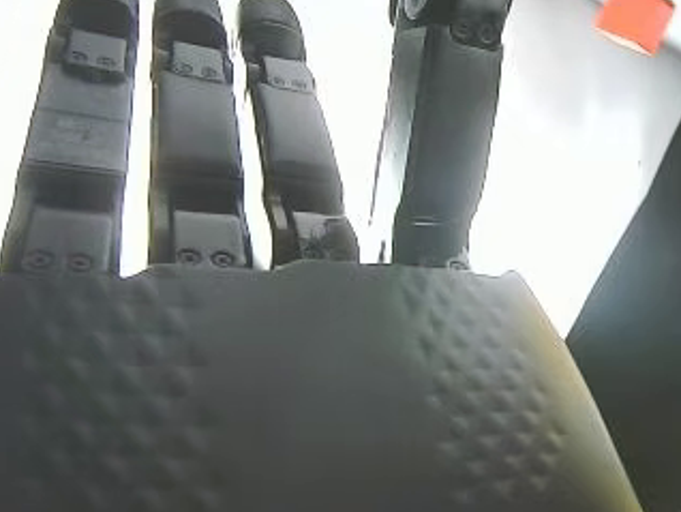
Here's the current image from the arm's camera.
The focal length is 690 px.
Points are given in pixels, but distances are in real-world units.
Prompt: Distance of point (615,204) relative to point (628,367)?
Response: Close to 201 mm.

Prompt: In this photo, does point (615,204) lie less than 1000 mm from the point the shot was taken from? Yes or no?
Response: Yes

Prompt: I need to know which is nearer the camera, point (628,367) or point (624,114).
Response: Point (624,114) is closer.

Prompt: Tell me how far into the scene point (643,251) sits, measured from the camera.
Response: Close to 745 mm.

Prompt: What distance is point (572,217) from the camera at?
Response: The depth is 672 mm.

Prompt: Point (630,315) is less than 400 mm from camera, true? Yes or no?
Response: No

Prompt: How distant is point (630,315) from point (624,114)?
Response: I get 249 mm.

